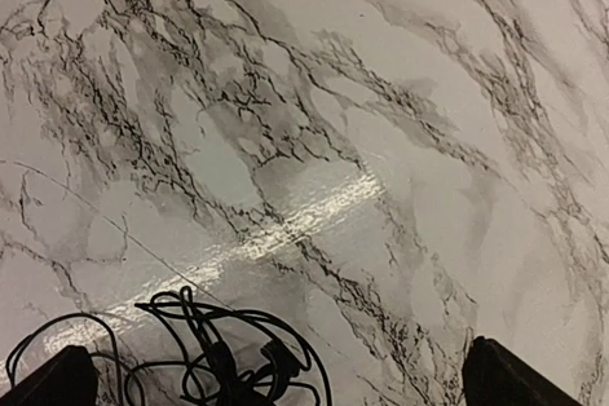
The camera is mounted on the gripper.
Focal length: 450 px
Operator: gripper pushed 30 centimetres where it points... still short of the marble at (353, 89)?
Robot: No.
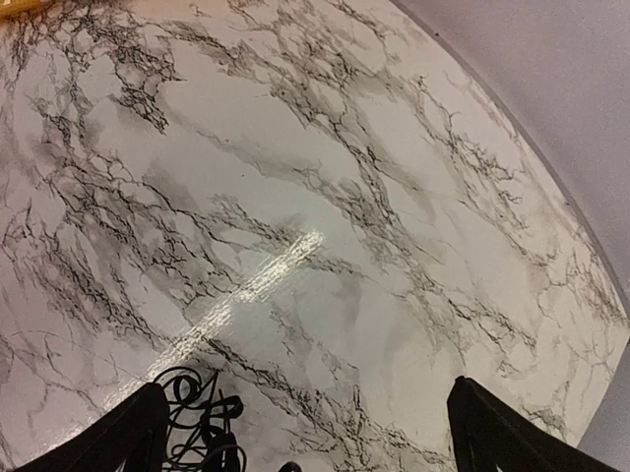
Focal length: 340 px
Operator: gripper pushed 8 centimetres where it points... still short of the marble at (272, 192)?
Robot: Yes.
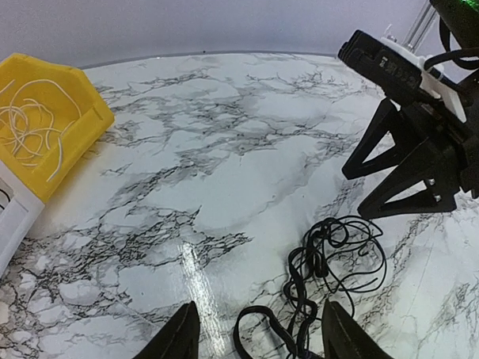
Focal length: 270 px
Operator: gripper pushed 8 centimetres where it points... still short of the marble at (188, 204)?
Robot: Yes.
